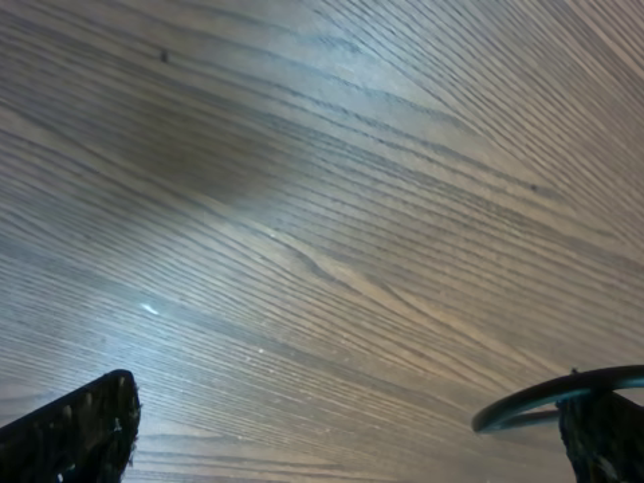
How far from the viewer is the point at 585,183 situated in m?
0.310

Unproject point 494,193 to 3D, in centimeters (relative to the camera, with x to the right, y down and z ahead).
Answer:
(12.2, -3.4, 29.9)

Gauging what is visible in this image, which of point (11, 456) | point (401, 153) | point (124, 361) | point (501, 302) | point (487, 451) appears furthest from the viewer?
point (487, 451)

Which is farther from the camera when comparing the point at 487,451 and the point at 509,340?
the point at 487,451

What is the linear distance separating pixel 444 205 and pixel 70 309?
0.247m

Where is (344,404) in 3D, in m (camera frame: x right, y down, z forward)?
(0.018, 0.130, 0.347)

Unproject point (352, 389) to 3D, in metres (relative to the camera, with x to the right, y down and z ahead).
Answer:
(0.024, 0.117, 0.342)

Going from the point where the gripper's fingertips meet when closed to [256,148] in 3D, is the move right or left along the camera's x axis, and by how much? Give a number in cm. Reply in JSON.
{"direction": "left", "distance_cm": 4.4}

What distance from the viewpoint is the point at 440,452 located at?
0.391 meters

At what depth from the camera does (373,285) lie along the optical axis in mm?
309

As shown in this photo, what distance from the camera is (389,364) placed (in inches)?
13.37

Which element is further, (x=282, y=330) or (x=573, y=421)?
(x=282, y=330)

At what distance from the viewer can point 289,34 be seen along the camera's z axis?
0.784 ft

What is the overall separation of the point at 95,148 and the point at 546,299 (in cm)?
33.8

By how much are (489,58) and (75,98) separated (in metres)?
0.236

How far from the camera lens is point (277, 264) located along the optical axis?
0.290 m

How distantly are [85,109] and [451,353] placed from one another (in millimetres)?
301

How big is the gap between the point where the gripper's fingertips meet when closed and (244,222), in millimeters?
193

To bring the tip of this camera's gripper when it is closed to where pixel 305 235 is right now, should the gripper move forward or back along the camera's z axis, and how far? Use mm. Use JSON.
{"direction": "forward", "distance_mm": 190}

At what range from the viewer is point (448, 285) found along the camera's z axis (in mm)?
321

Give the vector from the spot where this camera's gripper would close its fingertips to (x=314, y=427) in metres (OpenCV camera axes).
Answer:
(-0.012, 0.115, 0.255)

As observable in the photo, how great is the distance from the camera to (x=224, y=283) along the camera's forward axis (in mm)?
288

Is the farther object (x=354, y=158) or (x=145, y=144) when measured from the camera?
(x=354, y=158)

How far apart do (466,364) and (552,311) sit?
85 millimetres

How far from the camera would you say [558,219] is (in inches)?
12.50

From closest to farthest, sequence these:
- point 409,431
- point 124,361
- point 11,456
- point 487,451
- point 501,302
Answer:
point 11,456
point 124,361
point 501,302
point 409,431
point 487,451

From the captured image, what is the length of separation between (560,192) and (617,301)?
13.4 centimetres
